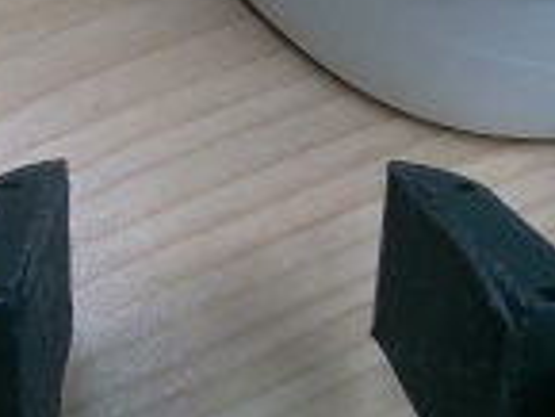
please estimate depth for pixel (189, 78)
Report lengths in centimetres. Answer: 14.2 cm
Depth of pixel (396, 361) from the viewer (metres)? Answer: 0.114 m
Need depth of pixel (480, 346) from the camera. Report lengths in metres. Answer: 0.079 m
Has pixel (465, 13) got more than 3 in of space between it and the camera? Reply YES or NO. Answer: YES
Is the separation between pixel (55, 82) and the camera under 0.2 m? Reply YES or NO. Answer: YES
